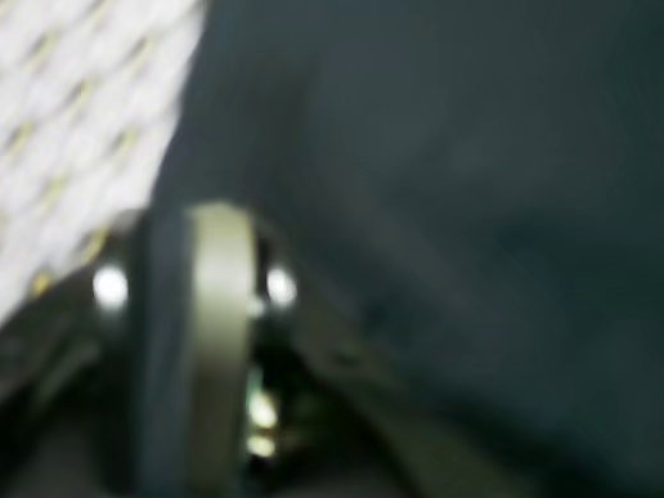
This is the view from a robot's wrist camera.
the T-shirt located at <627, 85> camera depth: 24cm
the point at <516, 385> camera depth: 21cm
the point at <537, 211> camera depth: 23cm
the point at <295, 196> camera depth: 23cm
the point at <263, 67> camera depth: 24cm
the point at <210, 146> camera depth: 23cm
